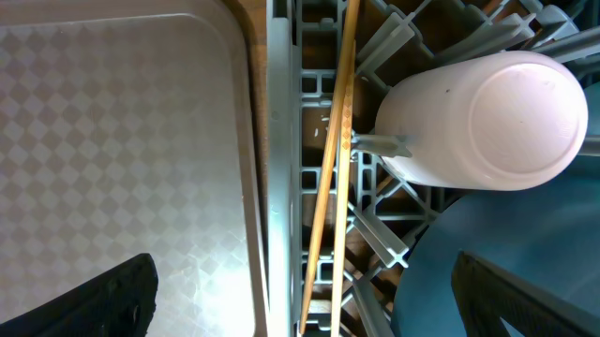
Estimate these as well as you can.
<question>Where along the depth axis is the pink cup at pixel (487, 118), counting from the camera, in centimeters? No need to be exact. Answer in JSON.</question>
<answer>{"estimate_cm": 12}</answer>
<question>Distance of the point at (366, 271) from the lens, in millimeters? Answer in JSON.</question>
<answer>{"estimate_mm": 238}</answer>
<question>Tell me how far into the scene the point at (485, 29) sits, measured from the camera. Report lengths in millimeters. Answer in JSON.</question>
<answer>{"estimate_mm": 152}</answer>
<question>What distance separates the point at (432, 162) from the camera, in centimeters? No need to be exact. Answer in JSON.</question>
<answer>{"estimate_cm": 14}</answer>
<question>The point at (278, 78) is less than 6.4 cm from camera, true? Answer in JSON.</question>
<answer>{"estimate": false}</answer>
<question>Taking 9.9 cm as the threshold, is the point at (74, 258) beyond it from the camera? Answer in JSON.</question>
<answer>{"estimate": true}</answer>
